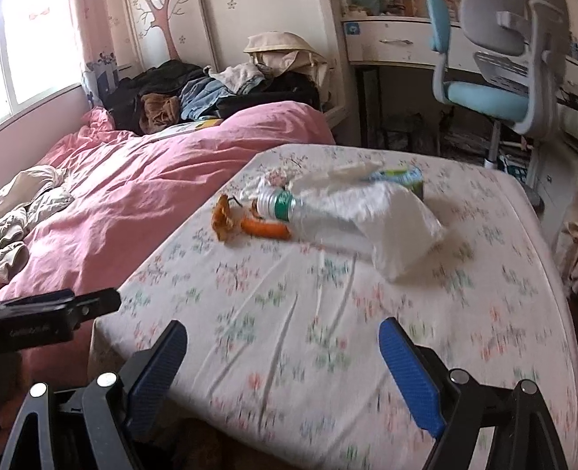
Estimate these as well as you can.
What depth does the camera see the surface at 350,278 at? In cm, please. Just the number.

25.0

distance the surface at 322,251 and the surface at 350,278
In cm, please. Just the number.

4.9

How far are the surface at 364,124 and the surface at 409,419 from each other? In cm, please. Just the number.

126.6

